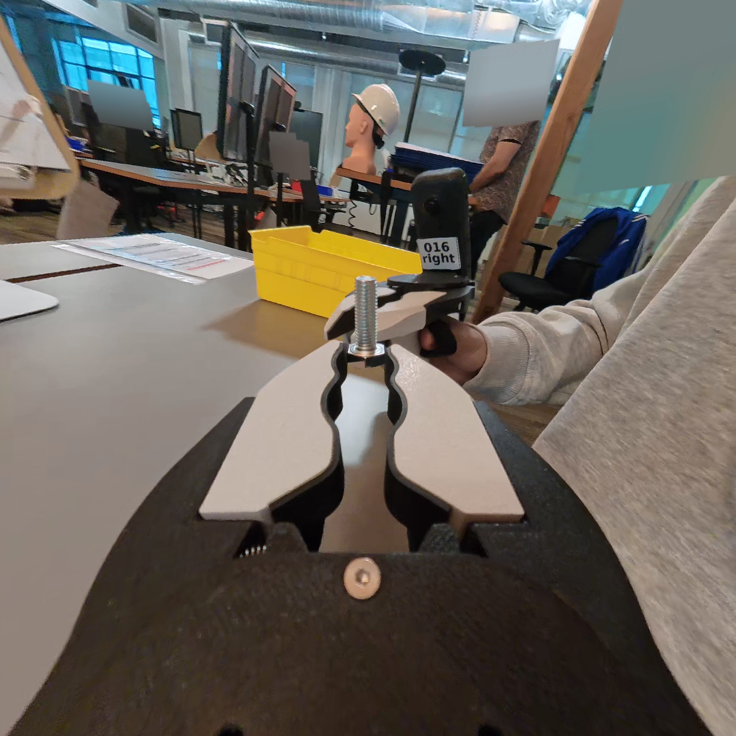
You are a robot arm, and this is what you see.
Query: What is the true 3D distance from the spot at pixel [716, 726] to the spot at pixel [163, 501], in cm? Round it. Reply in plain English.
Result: The spot at pixel [163, 501] lies at a distance from the spot at pixel [716, 726] of about 21 centimeters.
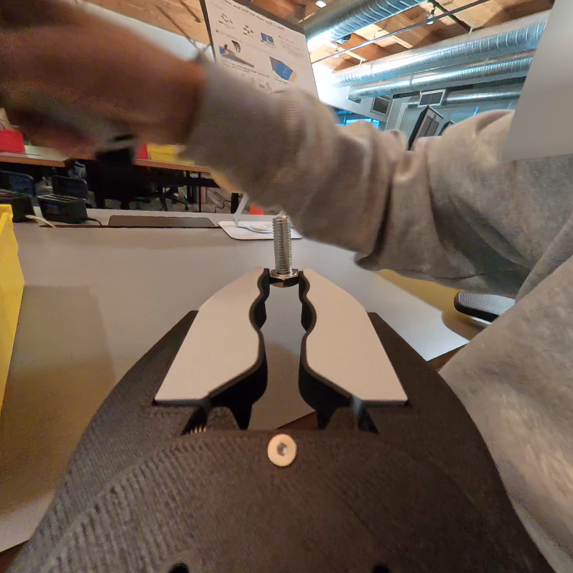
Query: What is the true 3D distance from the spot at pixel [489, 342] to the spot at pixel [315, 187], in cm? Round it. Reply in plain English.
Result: The spot at pixel [315, 187] lies at a distance from the spot at pixel [489, 342] of about 19 centimeters.
